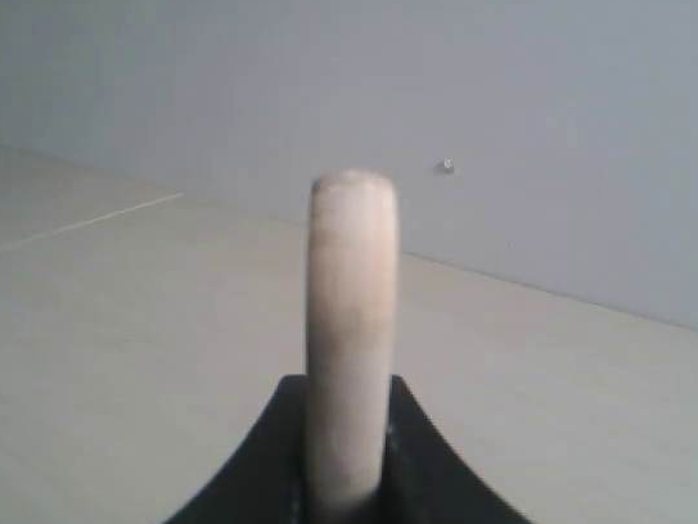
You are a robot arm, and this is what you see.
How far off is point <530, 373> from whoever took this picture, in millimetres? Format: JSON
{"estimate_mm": 567}
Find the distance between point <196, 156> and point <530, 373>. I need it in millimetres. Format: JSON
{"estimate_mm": 687}
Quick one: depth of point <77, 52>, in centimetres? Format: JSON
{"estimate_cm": 116.8}
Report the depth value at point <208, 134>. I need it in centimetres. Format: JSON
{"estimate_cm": 100.2}
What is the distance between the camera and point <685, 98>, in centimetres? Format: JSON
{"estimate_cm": 56.4}
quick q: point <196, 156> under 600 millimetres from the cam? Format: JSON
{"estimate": false}
